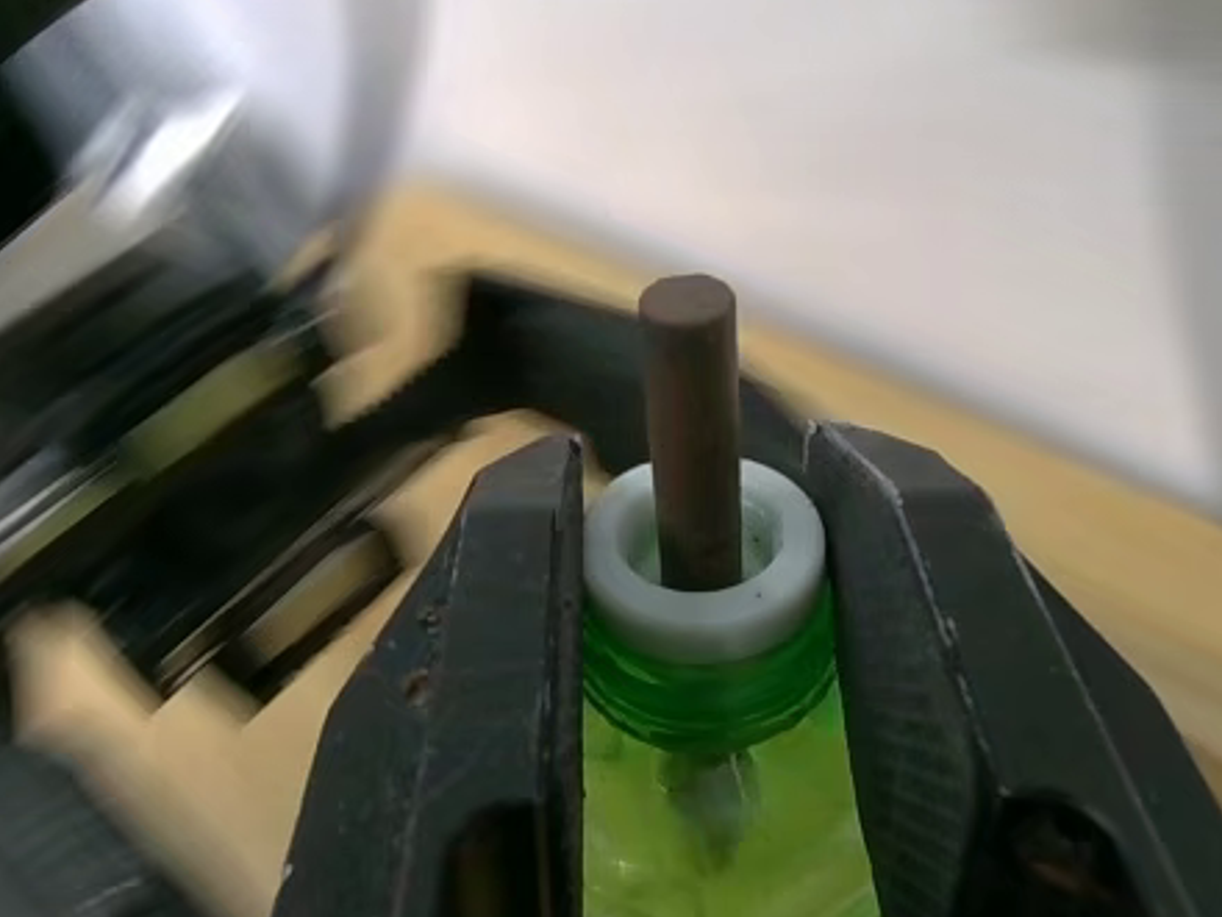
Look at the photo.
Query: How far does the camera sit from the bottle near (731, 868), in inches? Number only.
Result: 3.6
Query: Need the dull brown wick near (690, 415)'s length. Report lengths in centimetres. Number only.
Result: 2.5
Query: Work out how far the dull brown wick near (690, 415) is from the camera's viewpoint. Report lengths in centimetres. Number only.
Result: 8.0
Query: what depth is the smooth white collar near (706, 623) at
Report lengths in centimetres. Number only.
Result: 8.3
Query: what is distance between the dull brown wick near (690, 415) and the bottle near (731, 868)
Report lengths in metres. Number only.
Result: 0.042
